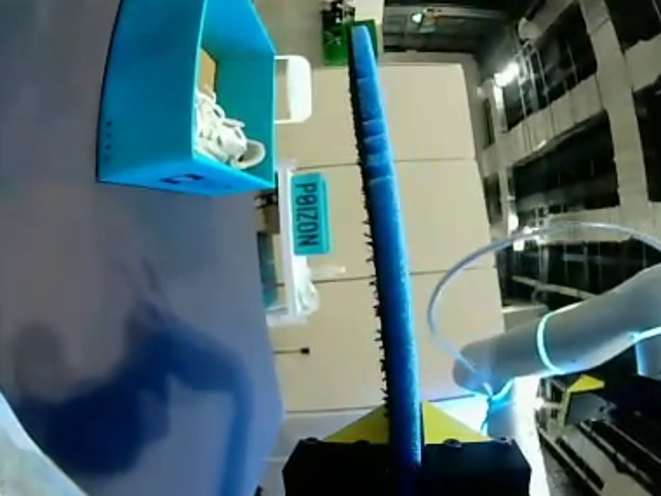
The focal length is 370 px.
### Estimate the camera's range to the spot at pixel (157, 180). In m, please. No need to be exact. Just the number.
0.4

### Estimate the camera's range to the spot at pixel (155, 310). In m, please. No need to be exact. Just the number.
0.5

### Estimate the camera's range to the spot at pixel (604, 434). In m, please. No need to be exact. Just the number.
3.9

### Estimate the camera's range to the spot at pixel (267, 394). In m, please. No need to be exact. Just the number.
1.0

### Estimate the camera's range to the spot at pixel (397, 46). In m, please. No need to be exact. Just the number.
7.1

